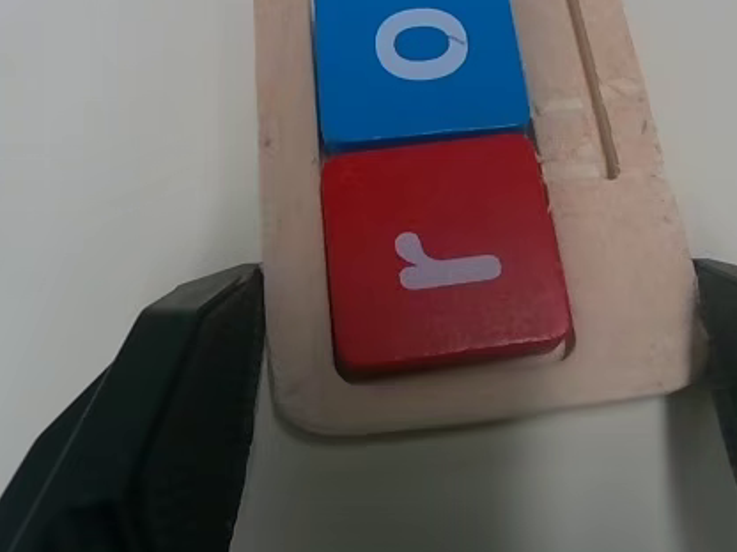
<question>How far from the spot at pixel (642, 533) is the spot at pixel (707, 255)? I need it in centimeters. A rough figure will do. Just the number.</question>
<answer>4</answer>
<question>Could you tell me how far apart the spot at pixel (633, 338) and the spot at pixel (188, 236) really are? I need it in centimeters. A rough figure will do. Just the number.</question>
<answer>7</answer>
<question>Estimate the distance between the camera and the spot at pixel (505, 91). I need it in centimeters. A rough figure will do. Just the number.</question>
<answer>10</answer>
